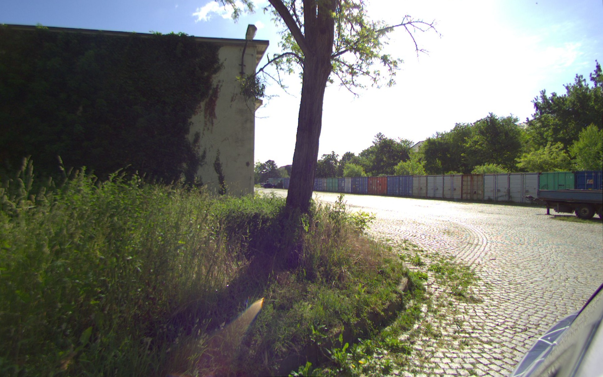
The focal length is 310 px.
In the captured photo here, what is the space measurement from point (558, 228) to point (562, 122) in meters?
36.9

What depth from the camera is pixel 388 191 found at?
141ft

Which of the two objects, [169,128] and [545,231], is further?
[545,231]

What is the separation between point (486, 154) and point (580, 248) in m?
45.0

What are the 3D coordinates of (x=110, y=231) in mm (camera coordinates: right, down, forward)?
(-1989, 473, 3309)

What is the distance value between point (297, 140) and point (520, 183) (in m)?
27.8

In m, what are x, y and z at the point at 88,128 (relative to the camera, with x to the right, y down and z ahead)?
(-5.64, -1.47, 8.41)

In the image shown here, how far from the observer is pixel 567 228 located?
1094 cm

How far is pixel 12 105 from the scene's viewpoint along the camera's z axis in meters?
8.00

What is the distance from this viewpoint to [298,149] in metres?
5.56

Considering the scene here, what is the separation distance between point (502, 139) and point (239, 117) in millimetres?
48851

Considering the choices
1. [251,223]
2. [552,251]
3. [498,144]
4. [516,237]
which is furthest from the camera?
[498,144]

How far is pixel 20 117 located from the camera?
26.2ft

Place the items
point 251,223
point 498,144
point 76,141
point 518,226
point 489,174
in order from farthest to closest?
point 498,144
point 489,174
point 518,226
point 76,141
point 251,223

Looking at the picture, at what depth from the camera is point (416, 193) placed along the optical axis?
3789 cm

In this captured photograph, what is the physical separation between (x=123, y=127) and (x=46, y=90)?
6.13 feet

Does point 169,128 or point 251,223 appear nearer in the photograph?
point 251,223

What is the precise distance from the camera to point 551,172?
78.4ft

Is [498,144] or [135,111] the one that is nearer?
[135,111]

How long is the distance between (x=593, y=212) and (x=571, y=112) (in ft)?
102

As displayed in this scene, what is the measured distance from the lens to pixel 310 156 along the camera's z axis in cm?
556

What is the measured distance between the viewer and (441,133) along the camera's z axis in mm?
65859

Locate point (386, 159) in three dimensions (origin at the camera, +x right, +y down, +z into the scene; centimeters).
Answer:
(2164, -598, 7564)
